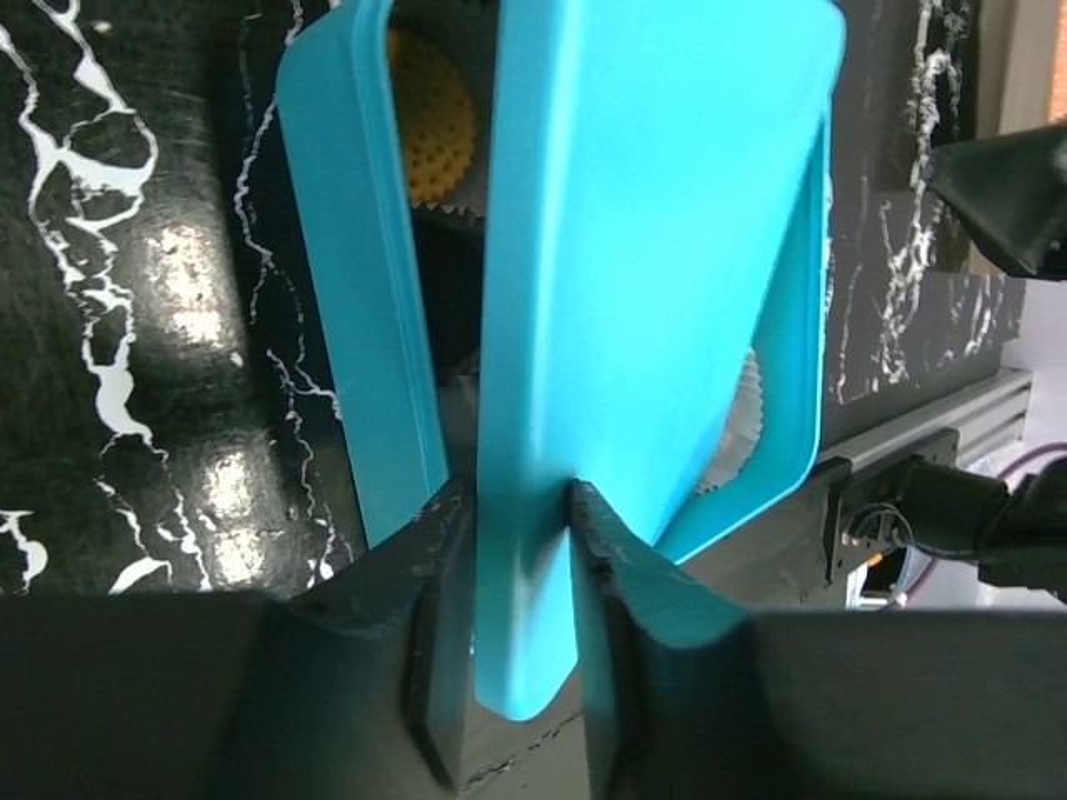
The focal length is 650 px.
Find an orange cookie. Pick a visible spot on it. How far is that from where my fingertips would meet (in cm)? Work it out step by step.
Where the fingertips would meet: pixel (527, 490), depth ≈ 14.9 cm
Orange cookie: pixel (435, 109), depth ≈ 18.9 cm
Forward = object depth − fingertip depth = 18.9 − 14.9 = 4.0 cm
Right of the fingertips ≈ -2.7 cm
Down from the fingertips ≈ -10.6 cm
Distance = √(forward² + right² + down²) = √(4.0² + (-2.7)² + (-10.6)²) = 11.6 cm
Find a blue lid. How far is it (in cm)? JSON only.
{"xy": [657, 125], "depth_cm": 13.5}
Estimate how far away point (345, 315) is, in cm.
17.2
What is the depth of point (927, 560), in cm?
55.5
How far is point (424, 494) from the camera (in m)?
0.170
